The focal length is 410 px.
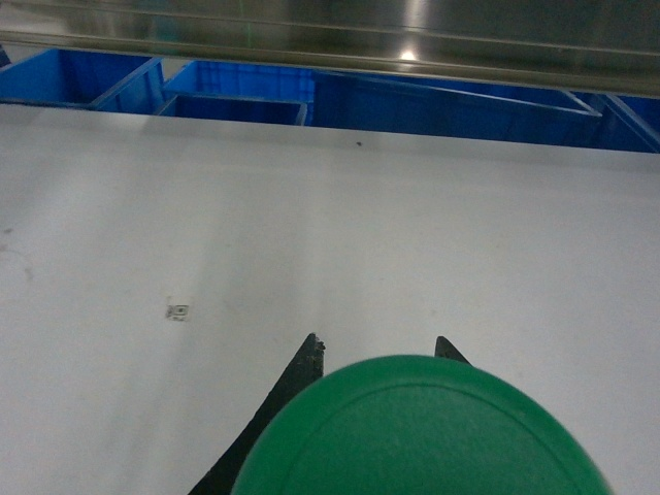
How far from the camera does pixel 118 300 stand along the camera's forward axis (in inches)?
11.29

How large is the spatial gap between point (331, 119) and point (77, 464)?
0.61m

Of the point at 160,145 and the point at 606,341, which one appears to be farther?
the point at 160,145

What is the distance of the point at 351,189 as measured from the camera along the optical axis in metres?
0.38

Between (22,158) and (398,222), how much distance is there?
0.35m

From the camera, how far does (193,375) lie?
0.836ft

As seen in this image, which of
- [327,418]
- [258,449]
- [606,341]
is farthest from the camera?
[606,341]

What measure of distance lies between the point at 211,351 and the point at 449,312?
0.17 metres

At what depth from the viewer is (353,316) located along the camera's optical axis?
291 mm

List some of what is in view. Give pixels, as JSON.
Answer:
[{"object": "green button", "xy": [423, 433]}]

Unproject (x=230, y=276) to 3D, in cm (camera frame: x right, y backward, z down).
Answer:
(-7.8, -30.7, 1.5)

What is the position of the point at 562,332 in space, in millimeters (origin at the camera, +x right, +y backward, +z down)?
(162, -294, 54)

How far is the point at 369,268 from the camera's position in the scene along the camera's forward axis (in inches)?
12.65

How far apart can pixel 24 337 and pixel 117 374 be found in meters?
0.07

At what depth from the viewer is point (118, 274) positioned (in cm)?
30.1

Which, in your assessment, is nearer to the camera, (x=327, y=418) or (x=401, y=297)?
(x=327, y=418)

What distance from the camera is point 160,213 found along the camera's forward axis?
13.61 inches

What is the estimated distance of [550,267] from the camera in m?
0.34
